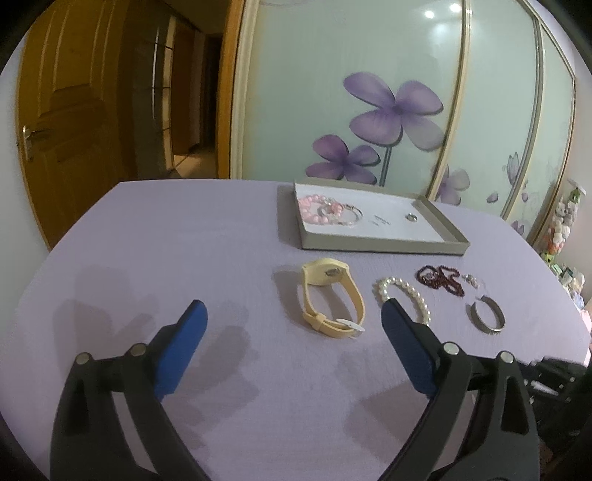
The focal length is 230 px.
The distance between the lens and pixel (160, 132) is 193.5 cm.
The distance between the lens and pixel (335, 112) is 66.5 cm.
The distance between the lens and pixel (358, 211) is 39.0 cm.
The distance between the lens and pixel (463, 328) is 20.2 cm.
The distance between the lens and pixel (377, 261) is 28.7 cm.
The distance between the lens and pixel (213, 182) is 42.6 cm.
